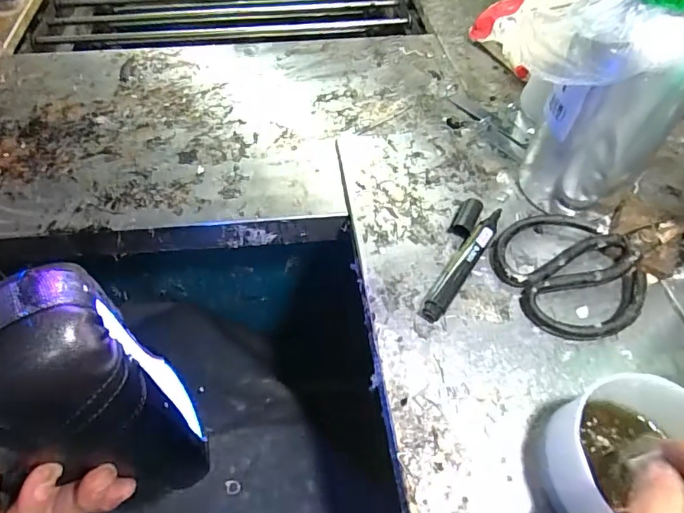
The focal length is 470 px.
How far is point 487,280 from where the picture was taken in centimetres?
40.6

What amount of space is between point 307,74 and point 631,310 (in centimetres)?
40.4

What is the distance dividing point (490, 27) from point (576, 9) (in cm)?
27.4

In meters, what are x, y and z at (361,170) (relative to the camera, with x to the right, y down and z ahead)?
(0.018, -0.087, 0.460)

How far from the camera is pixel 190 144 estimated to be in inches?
18.76

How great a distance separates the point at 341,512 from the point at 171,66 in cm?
52.9

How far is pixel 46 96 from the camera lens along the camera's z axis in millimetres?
513

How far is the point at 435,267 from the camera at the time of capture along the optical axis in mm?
408

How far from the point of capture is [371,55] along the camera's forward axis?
583 millimetres

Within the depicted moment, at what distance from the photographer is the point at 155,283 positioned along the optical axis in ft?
1.943

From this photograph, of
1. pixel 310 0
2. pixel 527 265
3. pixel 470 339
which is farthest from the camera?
pixel 310 0

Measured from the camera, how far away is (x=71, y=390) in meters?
0.191

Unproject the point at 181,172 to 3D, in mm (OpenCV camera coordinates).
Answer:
(-164, -86, 455)

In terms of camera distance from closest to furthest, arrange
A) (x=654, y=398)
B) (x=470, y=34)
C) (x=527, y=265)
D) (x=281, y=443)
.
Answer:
(x=654, y=398) < (x=527, y=265) < (x=281, y=443) < (x=470, y=34)

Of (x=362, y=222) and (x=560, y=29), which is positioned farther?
(x=362, y=222)

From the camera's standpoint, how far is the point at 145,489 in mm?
434

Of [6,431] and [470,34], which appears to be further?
[470,34]

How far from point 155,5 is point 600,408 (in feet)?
2.886

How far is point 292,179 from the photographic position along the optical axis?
46.0cm

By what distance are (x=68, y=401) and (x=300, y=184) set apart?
0.304 m

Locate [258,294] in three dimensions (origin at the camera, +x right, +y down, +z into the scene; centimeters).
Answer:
(-11.5, 4.8, 63.3)

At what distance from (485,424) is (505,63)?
41.7 cm

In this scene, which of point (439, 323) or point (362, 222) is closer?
point (439, 323)
